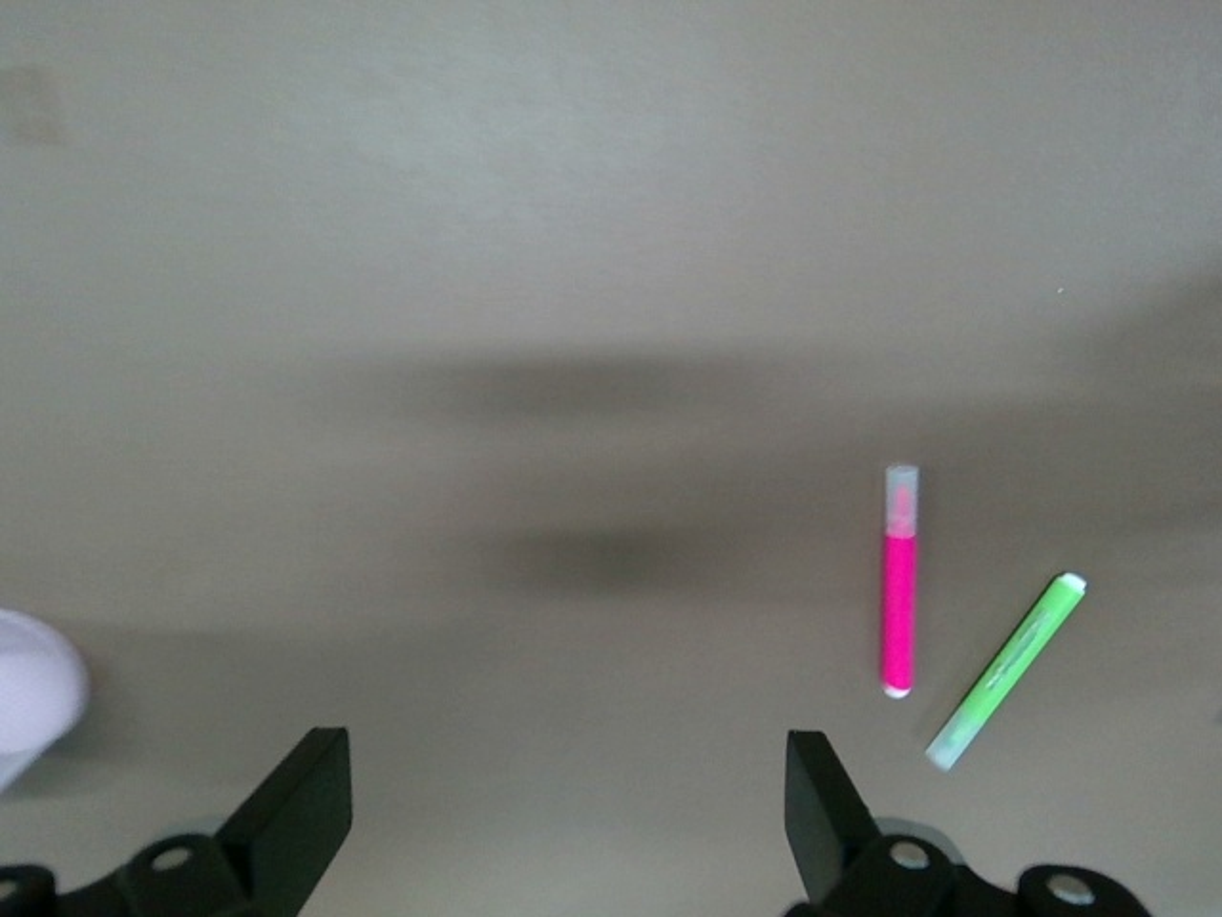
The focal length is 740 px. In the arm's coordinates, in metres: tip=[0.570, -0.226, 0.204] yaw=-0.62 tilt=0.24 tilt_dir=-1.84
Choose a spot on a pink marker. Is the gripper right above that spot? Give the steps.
Pink marker: pixel (902, 476)
Going straight down, the gripper lands at: (559, 461)
Gap right in the image ~ 0.174 m
Gap up in the image ~ -0.015 m
Image right, in the arm's axes = (cos(yaw), sin(yaw)) = (cos(-0.62), sin(-0.62)) = (0.814, -0.581)
Image up, in the arm's axes = (-sin(yaw), cos(yaw)) = (0.581, 0.814)
Move = gap right * image right + gap up * image up = 0.174 * (0.814, -0.581) + (-0.015) * (0.581, 0.814) = (0.133, -0.113) m
Goal = tip + move = (0.570, -0.226) + (0.133, -0.113) = (0.703, -0.339) m
Length of the move = sqrt(0.133**2 + (-0.113)**2) = 0.175 m
Lined up (within 0.02 m)? 0.175 >= 0.02, so no
